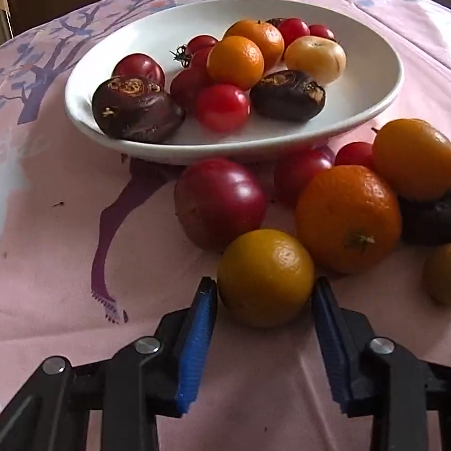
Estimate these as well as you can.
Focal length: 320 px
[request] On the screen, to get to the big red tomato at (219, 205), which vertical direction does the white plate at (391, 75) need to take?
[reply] Down.
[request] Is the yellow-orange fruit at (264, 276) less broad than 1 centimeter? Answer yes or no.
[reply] No.
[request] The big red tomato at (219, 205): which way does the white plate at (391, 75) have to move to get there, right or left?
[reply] Left.
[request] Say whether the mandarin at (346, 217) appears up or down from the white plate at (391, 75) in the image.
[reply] Down.
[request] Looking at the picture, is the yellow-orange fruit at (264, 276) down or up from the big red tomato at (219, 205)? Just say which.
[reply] Down.
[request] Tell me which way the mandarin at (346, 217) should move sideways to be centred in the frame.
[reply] Left.
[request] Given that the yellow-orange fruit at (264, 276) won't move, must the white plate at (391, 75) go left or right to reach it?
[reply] Left.
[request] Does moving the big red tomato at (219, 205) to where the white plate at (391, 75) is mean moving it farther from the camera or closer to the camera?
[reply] Farther.
